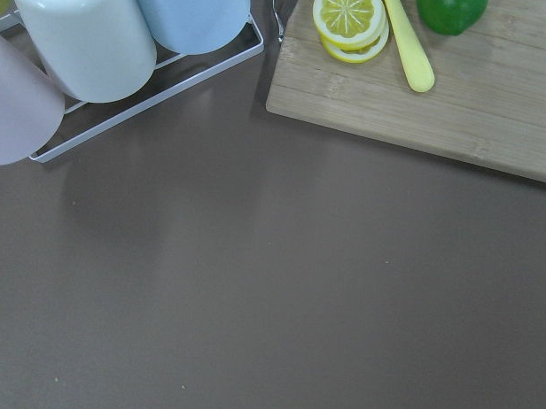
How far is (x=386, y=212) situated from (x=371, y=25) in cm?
15.9

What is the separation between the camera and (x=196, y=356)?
1.165 ft

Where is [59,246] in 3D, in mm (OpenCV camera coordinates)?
(-189, 37, 365)

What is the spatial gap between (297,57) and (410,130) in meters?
0.117

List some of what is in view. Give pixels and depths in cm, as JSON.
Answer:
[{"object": "cup rack", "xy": [158, 100], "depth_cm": 36.9}]

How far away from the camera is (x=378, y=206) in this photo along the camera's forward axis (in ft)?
1.188

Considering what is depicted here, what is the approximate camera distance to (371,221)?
36.1cm

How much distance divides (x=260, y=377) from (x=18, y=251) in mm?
240

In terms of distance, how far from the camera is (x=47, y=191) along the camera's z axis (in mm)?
369

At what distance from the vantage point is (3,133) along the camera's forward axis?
0.256 metres

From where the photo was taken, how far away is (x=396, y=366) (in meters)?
0.351

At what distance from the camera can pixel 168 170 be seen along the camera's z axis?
0.368m

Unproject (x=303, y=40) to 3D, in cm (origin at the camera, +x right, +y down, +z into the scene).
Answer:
(2.7, -14.4, 36.2)

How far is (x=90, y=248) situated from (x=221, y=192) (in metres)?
0.125

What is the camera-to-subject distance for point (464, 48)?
360 mm
